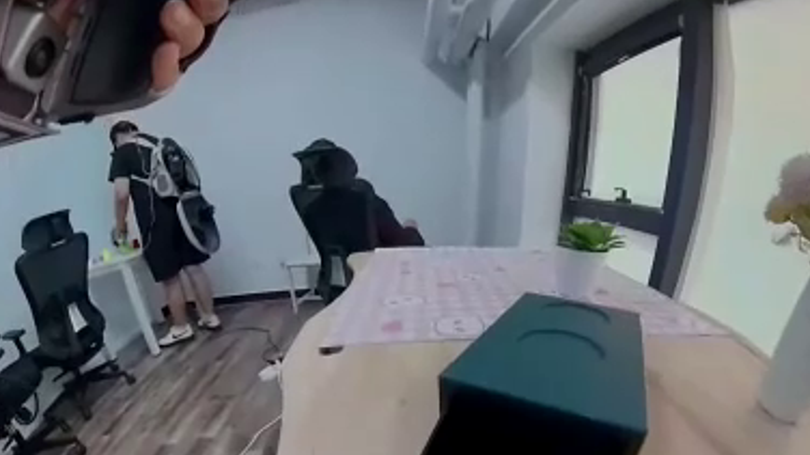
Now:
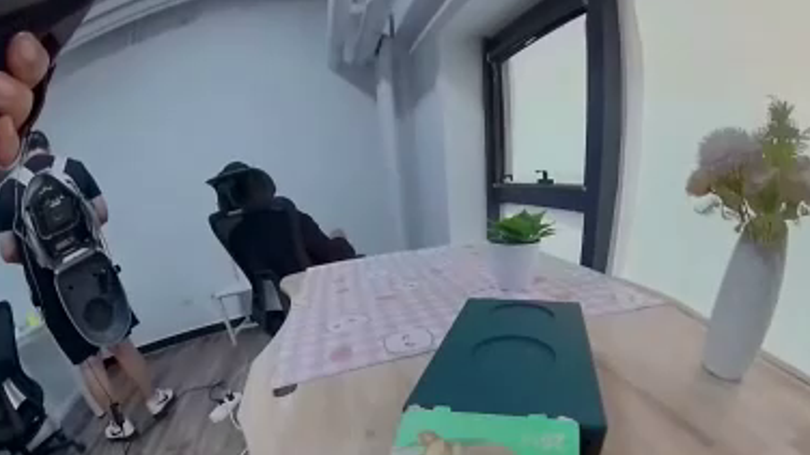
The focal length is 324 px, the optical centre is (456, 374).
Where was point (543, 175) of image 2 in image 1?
[622, 194]
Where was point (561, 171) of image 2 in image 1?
[640, 192]
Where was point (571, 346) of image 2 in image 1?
[623, 352]
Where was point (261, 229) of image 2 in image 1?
[338, 206]
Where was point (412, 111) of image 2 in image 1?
[500, 115]
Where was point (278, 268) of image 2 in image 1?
[348, 245]
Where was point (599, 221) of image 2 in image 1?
[673, 245]
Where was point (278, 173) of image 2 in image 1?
[360, 157]
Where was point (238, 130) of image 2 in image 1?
[327, 111]
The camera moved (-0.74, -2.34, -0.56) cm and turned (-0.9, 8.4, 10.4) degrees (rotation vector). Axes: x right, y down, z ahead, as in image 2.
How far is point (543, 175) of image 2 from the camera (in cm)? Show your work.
Match in image 1: (622, 194)
Lens distortion: too large to triangulate
Depth ≈ 145.3 cm
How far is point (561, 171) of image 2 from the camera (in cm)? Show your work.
Match in image 1: (640, 192)
Lens distortion: too large to triangulate
Depth ≈ 134.3 cm
